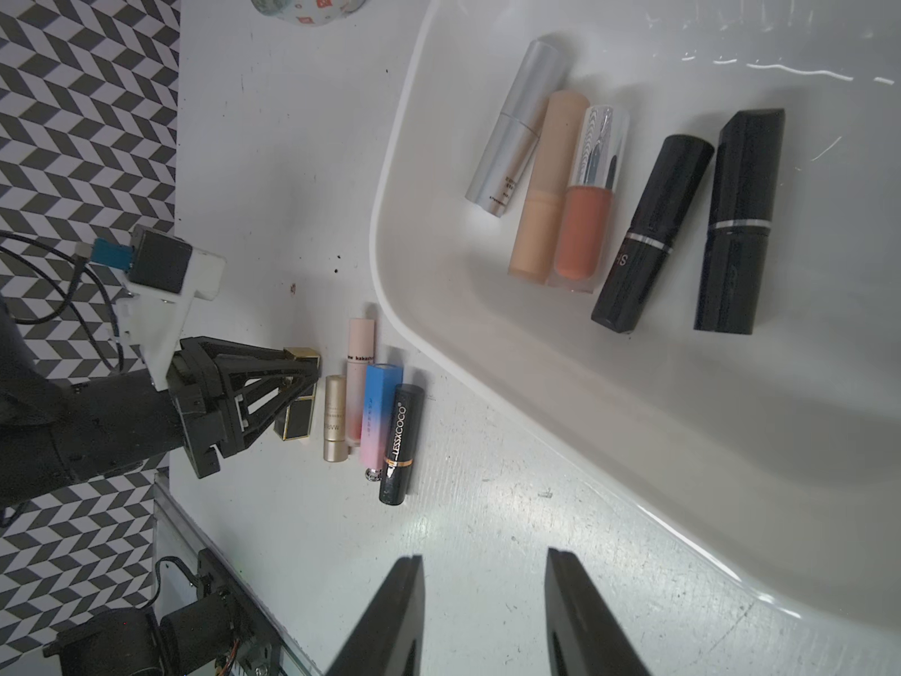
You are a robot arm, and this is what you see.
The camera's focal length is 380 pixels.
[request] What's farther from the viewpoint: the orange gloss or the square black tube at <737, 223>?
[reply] The orange gloss
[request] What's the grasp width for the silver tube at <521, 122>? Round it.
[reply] 2 centimetres
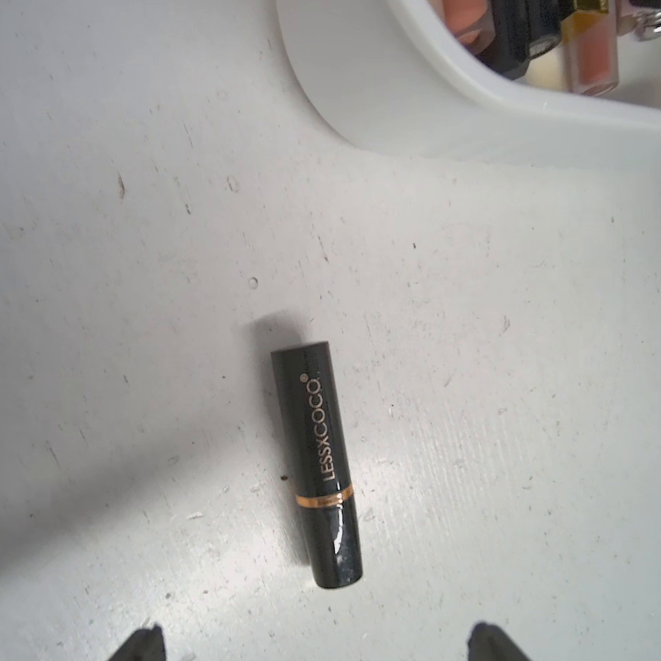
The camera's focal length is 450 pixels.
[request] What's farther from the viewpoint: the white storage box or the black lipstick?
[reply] The black lipstick
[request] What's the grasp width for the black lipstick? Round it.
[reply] 2 centimetres
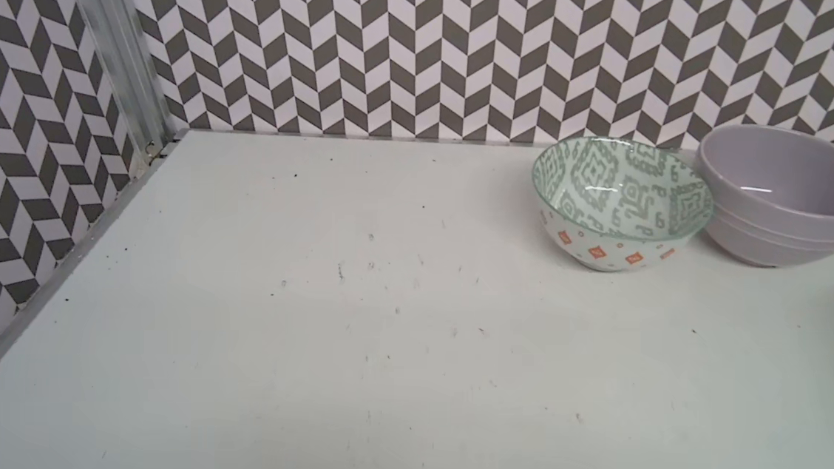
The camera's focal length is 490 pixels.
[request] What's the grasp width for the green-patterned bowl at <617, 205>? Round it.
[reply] 12 centimetres
